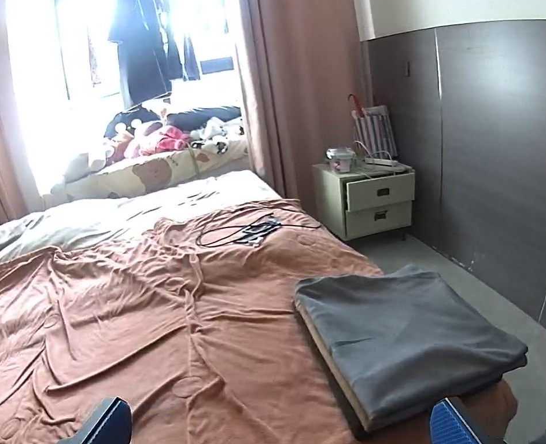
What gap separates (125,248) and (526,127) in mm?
1644

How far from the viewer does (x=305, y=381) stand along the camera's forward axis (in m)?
0.562

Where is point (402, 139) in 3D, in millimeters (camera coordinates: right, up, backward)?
(754, 517, -2058)

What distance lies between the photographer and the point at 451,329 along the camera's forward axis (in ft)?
1.720

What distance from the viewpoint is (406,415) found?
1.335 feet

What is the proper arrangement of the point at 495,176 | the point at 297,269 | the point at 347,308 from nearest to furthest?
the point at 347,308, the point at 297,269, the point at 495,176

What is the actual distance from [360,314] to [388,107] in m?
1.807

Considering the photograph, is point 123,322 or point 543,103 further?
point 543,103

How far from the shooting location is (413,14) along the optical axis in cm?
165.9

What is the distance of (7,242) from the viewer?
1426 mm

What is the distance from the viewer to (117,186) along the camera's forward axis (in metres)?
2.110

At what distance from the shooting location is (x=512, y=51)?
117.7cm

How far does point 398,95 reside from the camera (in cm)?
198.3

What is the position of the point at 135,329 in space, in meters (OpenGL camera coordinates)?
(-0.303, -0.224, -0.734)

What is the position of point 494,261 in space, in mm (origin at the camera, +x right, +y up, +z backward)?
(1084, -146, -1556)

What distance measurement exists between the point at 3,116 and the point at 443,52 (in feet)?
7.831

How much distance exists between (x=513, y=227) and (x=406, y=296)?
45.44 inches

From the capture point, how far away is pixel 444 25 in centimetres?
148.7

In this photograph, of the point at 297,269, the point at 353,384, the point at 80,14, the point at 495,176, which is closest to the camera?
the point at 353,384

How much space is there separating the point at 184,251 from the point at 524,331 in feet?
4.439

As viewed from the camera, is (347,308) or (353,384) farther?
(347,308)

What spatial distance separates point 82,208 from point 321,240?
127.5 cm

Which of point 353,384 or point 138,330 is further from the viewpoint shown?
point 138,330
